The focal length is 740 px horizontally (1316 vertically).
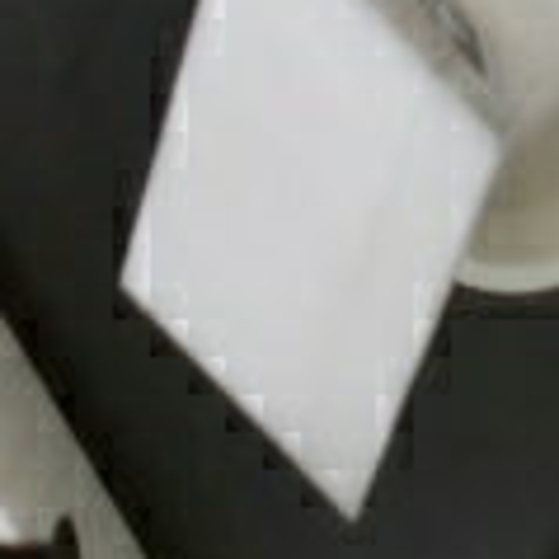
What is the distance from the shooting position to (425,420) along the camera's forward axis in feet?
0.667

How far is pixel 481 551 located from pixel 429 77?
5.68 inches

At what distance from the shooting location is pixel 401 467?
0.208 metres

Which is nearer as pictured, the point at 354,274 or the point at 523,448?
the point at 354,274

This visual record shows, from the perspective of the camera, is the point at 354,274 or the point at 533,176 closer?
the point at 354,274

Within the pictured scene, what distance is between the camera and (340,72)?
0.085m

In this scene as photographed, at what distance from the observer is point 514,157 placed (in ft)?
0.552

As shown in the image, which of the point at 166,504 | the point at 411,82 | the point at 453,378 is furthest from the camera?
the point at 166,504

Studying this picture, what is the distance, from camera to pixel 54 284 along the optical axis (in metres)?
0.214

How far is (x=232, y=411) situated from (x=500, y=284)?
0.087 m

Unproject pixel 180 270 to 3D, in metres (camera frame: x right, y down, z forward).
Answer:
(-0.012, -0.001, 0.094)

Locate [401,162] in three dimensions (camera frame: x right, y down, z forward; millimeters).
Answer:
(14, -8, 86)

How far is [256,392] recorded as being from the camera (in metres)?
0.096

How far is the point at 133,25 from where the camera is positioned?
191 mm

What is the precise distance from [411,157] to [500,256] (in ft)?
0.251

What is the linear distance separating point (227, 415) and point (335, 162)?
0.132m

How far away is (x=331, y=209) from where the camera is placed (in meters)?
0.089

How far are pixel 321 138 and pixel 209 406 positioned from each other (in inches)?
5.25

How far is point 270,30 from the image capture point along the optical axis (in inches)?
3.35

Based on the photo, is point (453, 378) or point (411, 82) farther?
point (453, 378)

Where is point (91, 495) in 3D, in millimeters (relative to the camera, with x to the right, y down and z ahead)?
(-53, 34, 221)

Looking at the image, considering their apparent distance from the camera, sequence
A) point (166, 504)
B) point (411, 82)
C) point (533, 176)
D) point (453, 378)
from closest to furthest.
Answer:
point (411, 82), point (533, 176), point (453, 378), point (166, 504)

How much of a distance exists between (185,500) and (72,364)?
1.54 inches
